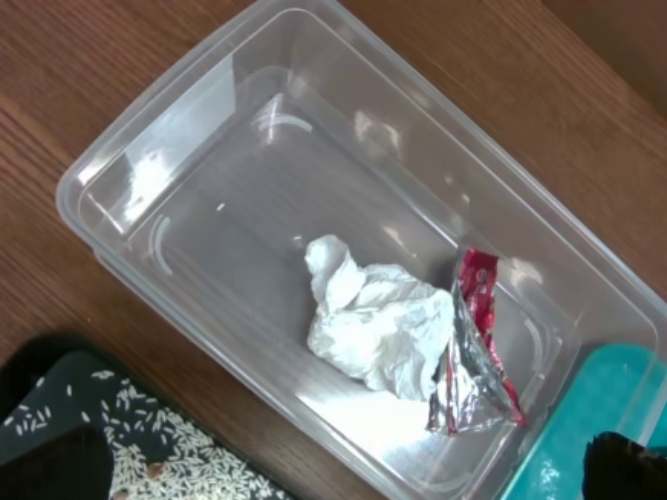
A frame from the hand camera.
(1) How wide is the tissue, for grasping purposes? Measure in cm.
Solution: The real width of the tissue is roughly 9.0cm.
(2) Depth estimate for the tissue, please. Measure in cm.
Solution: From where the picture was taken, the tissue is about 31.6cm away.
